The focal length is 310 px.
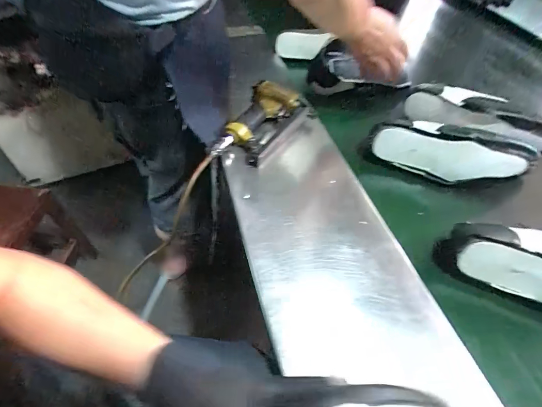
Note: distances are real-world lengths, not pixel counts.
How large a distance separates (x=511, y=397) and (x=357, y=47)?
605 mm

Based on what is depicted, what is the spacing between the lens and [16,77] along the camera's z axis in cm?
94.6

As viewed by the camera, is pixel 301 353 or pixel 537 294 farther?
pixel 537 294

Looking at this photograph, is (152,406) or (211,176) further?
(211,176)

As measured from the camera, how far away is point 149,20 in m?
0.452

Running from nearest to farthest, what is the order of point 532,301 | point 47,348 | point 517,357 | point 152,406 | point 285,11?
point 47,348
point 152,406
point 517,357
point 532,301
point 285,11

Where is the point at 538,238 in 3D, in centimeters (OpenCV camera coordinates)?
(35.3, 4.9, 44.8)

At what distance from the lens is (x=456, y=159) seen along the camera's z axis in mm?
591

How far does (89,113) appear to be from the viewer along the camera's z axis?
39.64 inches

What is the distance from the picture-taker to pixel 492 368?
0.411m

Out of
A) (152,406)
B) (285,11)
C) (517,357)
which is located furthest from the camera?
(285,11)

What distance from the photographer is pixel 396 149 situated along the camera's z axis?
24.01 inches

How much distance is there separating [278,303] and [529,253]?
332 mm

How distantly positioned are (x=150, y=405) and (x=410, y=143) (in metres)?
0.584

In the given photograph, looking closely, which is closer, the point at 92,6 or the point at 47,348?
the point at 47,348

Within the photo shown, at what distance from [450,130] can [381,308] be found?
1.170ft

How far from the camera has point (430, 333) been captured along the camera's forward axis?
401mm

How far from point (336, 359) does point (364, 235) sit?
0.193 meters

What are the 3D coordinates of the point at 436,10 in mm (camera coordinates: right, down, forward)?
(893, -1047, 1846)

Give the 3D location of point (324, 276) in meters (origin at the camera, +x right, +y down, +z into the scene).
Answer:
(0.073, 0.102, 0.441)

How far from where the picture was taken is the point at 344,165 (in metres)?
0.633

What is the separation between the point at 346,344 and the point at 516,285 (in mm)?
253

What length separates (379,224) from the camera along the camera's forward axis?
0.509m
